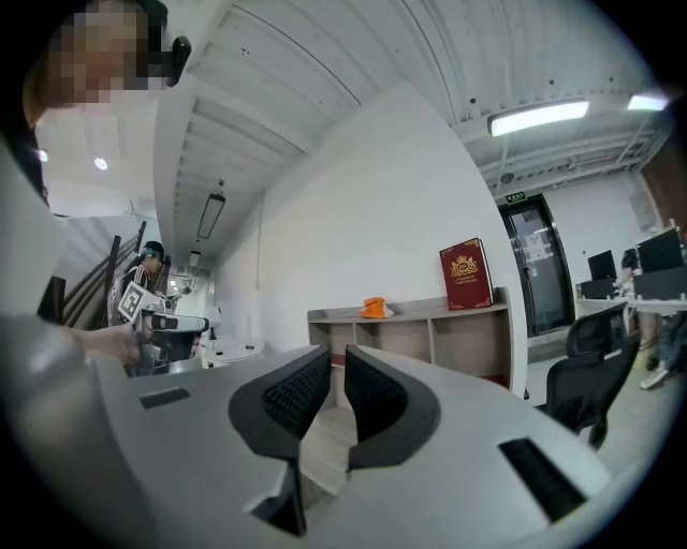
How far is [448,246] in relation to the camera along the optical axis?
0.585 m

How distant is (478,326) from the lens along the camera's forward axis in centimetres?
47.8

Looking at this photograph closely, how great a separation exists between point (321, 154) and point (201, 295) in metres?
5.907

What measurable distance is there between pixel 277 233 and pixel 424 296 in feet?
4.669

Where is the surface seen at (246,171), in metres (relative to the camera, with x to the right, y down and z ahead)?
(-1.139, -1.201, 1.601)

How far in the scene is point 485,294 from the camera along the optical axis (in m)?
0.399

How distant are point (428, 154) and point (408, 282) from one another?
65.6 centimetres

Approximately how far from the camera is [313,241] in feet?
3.723

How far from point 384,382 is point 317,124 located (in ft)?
6.014

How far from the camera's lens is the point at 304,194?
1.312 metres

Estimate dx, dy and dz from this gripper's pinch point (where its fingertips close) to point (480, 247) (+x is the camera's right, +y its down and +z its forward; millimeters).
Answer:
(451, -128, 312)

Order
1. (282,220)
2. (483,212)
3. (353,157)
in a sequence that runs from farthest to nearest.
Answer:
1. (282,220)
2. (353,157)
3. (483,212)

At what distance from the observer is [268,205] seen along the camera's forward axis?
1.803 metres

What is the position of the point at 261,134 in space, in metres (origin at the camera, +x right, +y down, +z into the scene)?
(-0.781, -1.339, 1.211)

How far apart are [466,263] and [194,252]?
438.7 centimetres

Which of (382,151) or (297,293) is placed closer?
(382,151)

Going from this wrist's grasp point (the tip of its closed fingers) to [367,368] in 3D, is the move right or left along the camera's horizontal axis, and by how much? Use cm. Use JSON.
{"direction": "right", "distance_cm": 2.2}

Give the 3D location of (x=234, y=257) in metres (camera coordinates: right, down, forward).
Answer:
(-1.888, -0.225, 2.562)

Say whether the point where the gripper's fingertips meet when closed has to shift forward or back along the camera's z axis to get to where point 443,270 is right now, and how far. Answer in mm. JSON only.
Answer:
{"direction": "forward", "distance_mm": 434}

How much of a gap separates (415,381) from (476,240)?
22.32 inches

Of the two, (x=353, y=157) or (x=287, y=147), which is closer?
(x=353, y=157)

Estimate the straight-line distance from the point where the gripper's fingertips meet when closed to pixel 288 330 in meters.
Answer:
1.264

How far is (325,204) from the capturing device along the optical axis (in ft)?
3.628

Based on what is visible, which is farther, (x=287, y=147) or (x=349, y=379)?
(x=287, y=147)

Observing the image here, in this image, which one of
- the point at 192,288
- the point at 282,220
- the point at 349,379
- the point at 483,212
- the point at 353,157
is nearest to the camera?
the point at 349,379

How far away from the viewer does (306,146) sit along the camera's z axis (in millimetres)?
1231

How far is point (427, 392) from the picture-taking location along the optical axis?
0.053m
